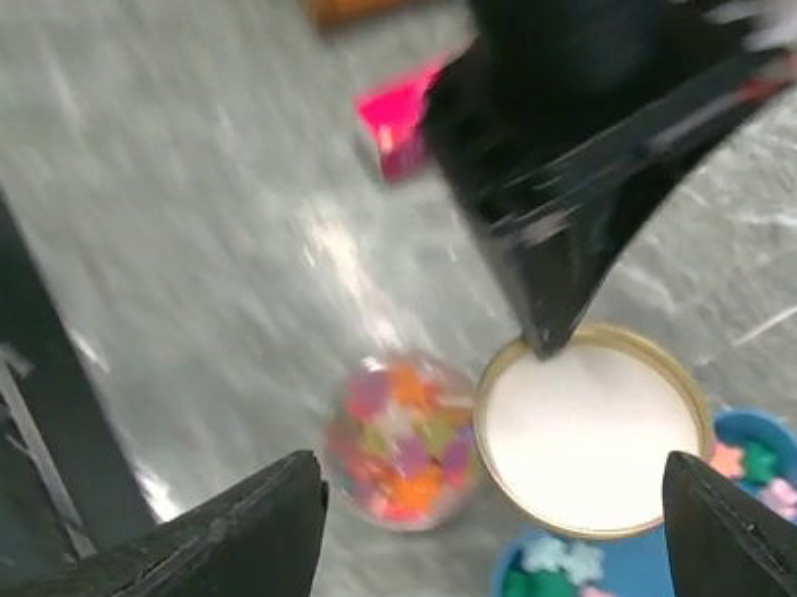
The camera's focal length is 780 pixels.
- Relative to my fingertips, how far to the side is the blue tray at pixel (x=635, y=562)? No need to be exact.
- Right 69 mm
- How far should the end effector advance along its axis to be level with the blue tray at pixel (x=635, y=562)? No need to be exact.
- 113 mm
